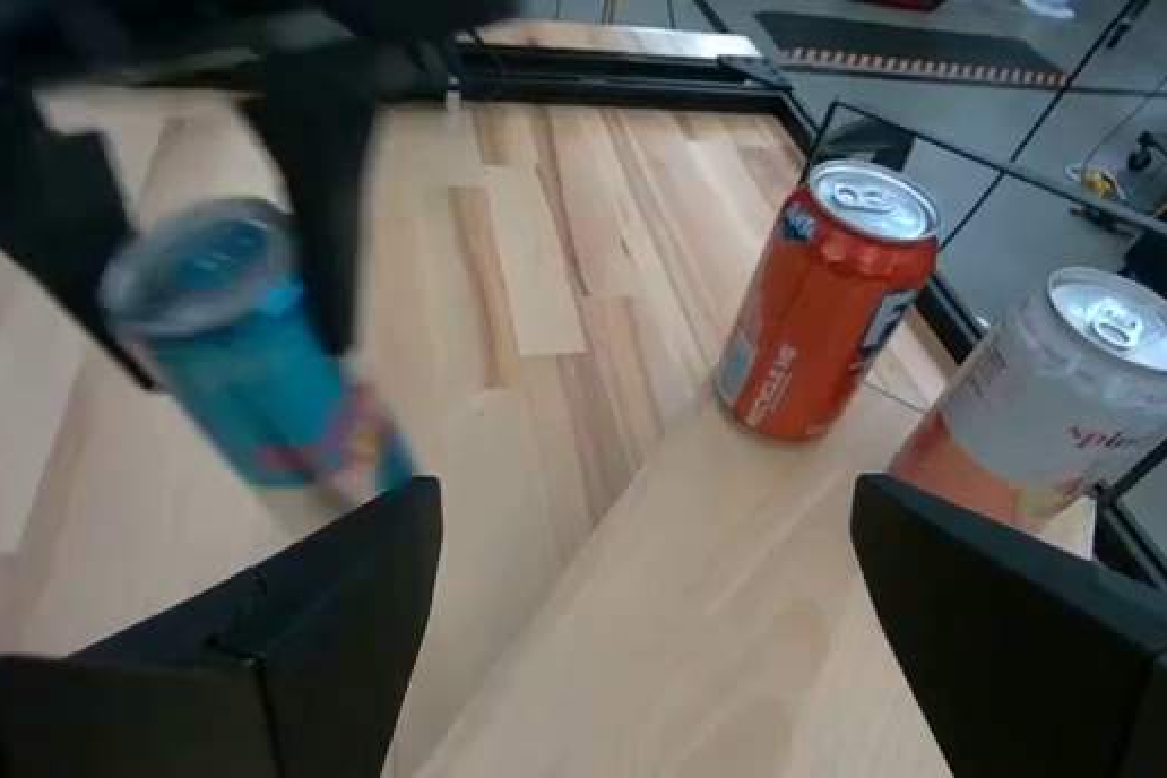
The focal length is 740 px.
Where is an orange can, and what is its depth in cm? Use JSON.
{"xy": [824, 299], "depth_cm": 29.2}
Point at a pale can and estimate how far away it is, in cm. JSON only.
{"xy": [1046, 399], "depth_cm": 25.6}
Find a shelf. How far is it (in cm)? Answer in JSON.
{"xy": [776, 620], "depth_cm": 29.5}
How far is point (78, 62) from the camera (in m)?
0.162
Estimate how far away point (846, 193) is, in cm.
29.4
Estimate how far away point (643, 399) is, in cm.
42.8
